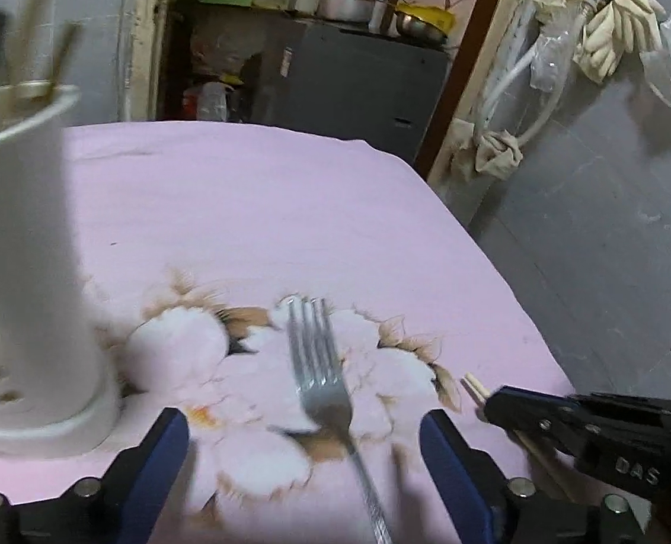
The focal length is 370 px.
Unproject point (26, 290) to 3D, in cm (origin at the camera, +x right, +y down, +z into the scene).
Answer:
(-7.4, 0.2, 6.5)

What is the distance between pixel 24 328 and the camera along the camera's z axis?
2.69 inches

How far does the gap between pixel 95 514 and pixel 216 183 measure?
0.259m

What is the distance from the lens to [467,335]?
0.770ft

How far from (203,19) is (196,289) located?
1808 millimetres

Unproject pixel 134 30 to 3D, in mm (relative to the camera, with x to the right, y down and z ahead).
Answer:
(-340, -453, 476)

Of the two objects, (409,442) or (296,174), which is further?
(296,174)

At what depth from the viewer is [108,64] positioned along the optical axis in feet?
1.626

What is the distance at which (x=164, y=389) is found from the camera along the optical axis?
0.470 ft

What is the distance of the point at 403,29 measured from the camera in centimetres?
103.4

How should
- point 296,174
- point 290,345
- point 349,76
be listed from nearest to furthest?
1. point 290,345
2. point 296,174
3. point 349,76

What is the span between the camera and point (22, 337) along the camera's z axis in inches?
2.72

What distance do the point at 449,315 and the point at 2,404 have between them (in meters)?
0.253

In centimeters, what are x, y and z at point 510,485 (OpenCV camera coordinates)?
(4.4, 4.9, 6.9)

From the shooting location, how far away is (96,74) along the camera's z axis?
0.497 m

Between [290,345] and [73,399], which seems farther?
[290,345]

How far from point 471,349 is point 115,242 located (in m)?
0.238

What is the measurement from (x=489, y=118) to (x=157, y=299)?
0.779m

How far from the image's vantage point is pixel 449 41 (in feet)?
3.389

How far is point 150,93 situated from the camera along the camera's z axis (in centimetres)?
58.8

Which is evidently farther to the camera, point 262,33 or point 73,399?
point 262,33

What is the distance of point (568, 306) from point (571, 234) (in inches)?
5.78

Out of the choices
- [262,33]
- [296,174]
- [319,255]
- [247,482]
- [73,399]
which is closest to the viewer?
[73,399]
